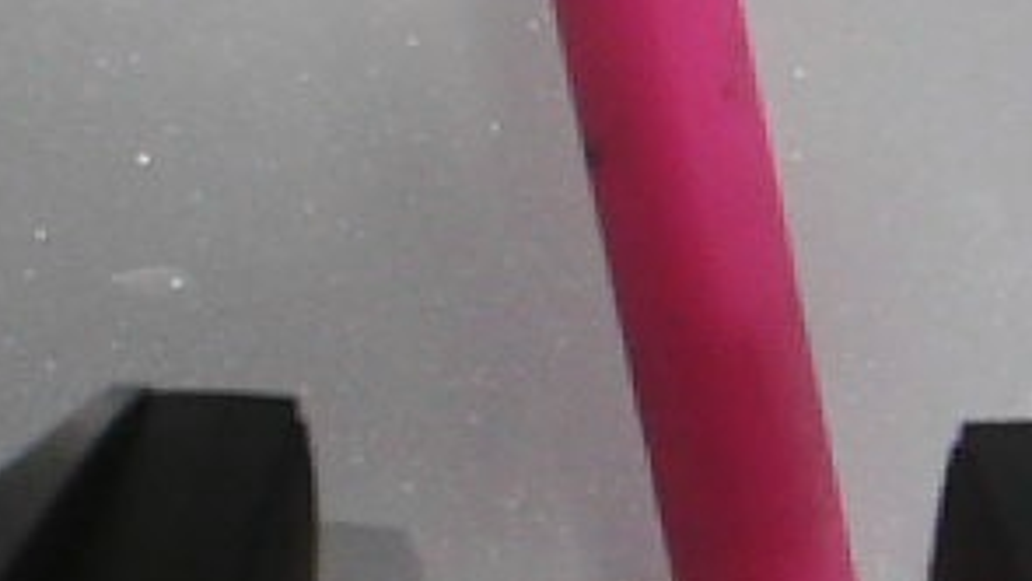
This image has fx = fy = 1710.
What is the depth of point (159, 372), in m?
0.146
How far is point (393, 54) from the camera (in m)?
0.147
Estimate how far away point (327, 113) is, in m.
0.146
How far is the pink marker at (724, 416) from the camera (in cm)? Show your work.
Physical size ≈ 1.4 cm
Edge pixels: (644, 432), (816, 398)
Size in pixels = sqrt((816 - 644)^2 + (432 - 398)^2) = 175 px
Depth = focal length * physical size / size in pixels = 1710 * 1.4 / 175 = 13.7 cm
